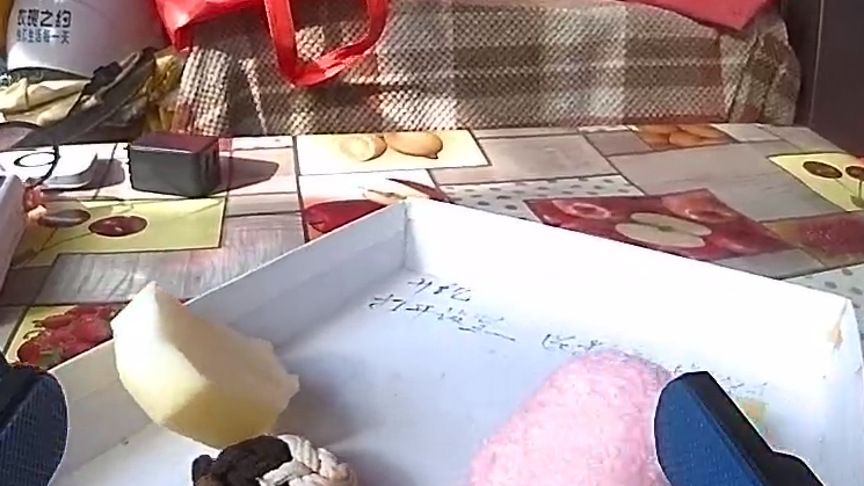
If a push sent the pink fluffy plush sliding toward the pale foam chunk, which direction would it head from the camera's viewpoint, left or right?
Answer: Left.
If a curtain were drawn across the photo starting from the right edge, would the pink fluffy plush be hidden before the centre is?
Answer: Yes.
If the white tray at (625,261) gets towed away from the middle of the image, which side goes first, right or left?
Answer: Right.
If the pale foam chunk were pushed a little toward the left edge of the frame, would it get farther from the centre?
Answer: Yes.
